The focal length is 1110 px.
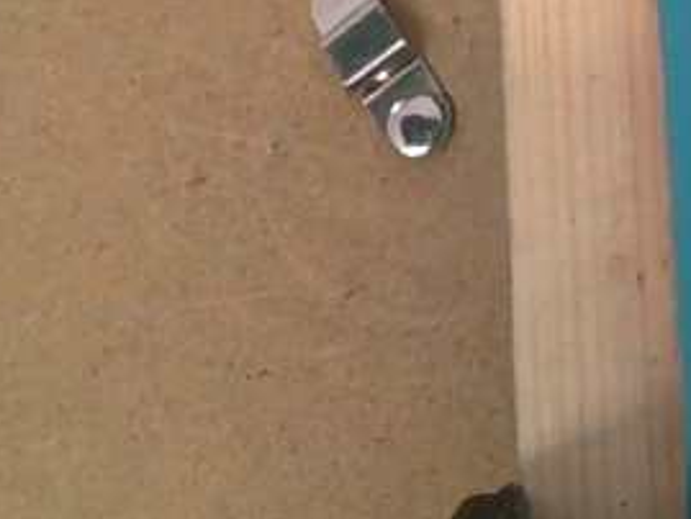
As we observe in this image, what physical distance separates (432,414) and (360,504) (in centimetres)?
1.2

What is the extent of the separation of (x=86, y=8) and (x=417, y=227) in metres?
0.05

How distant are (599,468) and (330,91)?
0.05m

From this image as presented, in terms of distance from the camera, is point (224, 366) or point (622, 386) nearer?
point (622, 386)

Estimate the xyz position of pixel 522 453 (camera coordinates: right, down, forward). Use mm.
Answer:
(15, 16, 89)

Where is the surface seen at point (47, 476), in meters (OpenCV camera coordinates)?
(-0.033, 0.024, 0.135)

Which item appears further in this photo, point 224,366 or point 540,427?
point 224,366

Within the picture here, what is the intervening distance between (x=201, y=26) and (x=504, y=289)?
0.05m

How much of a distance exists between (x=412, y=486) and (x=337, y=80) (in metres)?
0.04

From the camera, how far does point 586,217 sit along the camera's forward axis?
0.289 feet

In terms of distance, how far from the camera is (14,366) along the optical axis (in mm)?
140

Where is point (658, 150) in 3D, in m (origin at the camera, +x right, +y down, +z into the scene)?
(0.025, -0.009, 0.086)

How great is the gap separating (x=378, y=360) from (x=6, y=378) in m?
0.05

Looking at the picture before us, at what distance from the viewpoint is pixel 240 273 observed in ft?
0.41

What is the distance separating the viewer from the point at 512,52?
0.09 metres

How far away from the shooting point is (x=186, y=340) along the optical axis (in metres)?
0.13

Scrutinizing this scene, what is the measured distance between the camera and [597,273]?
87 mm

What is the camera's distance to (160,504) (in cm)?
12.7

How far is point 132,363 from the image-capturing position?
13.1 centimetres

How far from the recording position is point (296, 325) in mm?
120
